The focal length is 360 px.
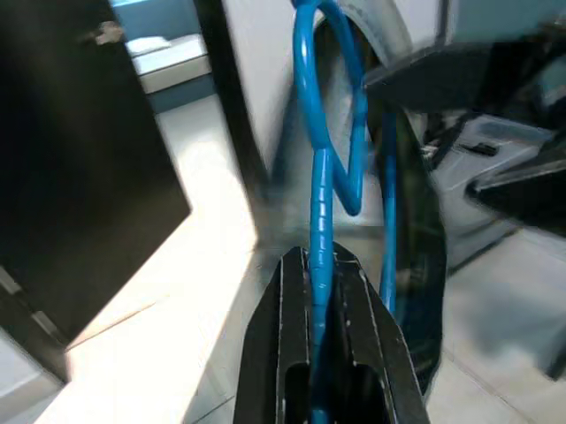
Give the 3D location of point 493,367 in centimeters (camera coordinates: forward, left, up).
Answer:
(86.2, -50.8, -38.2)

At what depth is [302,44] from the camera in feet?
0.289

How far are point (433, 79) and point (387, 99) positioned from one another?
1.8 centimetres

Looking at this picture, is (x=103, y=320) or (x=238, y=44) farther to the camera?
(x=103, y=320)

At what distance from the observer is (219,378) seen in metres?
0.987

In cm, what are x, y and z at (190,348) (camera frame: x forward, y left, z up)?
(107.4, 28.3, -41.7)

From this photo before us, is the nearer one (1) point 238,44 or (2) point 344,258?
(2) point 344,258

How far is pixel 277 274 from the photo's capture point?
8.5 cm

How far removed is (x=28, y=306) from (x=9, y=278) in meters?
0.112

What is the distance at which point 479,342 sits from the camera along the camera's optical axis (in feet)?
2.974

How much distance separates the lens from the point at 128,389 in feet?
3.266

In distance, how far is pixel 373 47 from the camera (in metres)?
0.150

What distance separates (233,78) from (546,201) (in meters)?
0.852

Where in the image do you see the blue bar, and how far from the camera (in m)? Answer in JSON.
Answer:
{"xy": [320, 203], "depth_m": 0.088}

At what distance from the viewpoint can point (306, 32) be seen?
88 millimetres

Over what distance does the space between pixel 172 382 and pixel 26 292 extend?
0.463 meters

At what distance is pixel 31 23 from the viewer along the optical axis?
0.846m

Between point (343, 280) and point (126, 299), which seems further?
point (126, 299)
